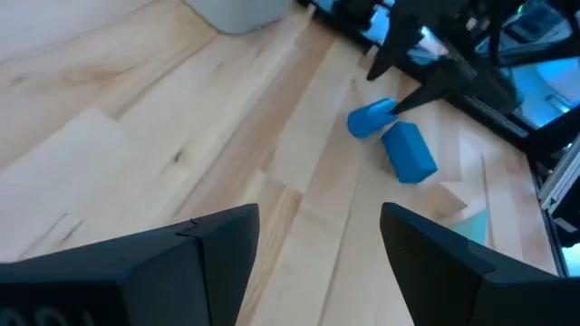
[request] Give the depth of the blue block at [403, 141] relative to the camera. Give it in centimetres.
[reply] The blue block at [403, 141] sits about 31.2 centimetres away.
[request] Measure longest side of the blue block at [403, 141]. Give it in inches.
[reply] around 2.6 inches
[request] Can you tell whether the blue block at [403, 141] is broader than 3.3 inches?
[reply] no
